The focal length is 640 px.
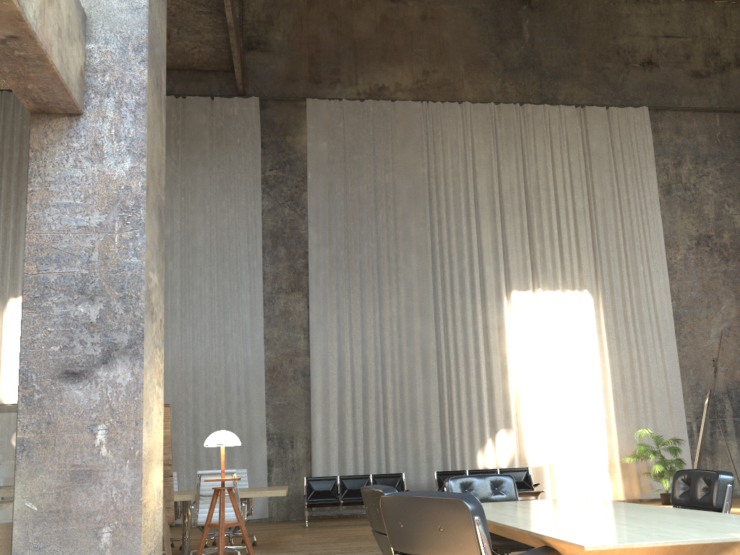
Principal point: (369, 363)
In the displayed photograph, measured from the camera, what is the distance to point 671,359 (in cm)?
1341

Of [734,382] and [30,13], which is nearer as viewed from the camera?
[30,13]

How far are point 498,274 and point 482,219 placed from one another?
1229mm

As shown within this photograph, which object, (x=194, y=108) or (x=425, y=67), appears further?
(x=425, y=67)

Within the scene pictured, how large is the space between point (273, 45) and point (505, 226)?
633 cm

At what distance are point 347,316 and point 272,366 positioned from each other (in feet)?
5.90

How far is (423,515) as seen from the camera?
2.64 meters

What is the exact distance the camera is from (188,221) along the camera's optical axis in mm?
12682

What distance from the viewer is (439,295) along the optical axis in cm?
1297

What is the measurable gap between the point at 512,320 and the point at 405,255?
102 inches

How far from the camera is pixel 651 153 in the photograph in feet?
46.4

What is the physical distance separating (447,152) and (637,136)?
4.38 metres

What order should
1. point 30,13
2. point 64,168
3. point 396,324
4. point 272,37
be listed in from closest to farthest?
point 30,13 < point 64,168 < point 396,324 < point 272,37

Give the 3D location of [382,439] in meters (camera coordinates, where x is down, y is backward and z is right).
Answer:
(1.50, -12.44, 0.25)

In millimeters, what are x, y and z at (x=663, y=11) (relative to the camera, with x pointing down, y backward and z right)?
(-8299, -14965, 6905)

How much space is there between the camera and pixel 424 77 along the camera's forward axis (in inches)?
550

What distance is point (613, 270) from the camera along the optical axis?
13.6m

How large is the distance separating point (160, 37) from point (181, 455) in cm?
854

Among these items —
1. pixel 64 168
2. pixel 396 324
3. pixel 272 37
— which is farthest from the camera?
pixel 272 37

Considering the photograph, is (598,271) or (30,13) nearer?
(30,13)

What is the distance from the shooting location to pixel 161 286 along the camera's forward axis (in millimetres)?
4480

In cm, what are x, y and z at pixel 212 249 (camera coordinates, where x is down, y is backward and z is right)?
(-227, -1265, -315)

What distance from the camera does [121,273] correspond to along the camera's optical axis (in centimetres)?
396
